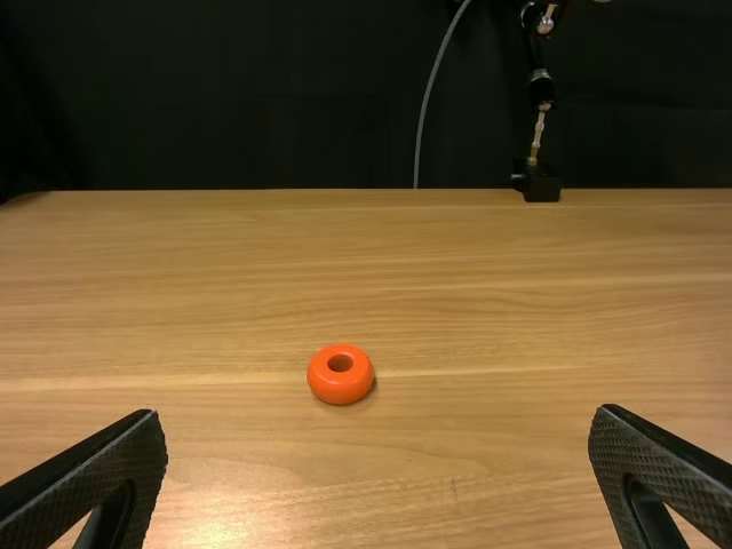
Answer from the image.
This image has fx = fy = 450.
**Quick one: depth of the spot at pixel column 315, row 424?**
27.5 centimetres

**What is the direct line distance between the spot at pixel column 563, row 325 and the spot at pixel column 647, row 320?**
7.6 centimetres

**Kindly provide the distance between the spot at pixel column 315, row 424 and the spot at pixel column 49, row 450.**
15.2 centimetres

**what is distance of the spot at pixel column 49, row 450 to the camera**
25.5 centimetres

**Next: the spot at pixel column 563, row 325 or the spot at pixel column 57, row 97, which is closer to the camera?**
The spot at pixel column 563, row 325

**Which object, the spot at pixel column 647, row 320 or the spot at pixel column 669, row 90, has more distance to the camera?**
The spot at pixel column 669, row 90

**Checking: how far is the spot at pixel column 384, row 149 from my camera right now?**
68.1 centimetres

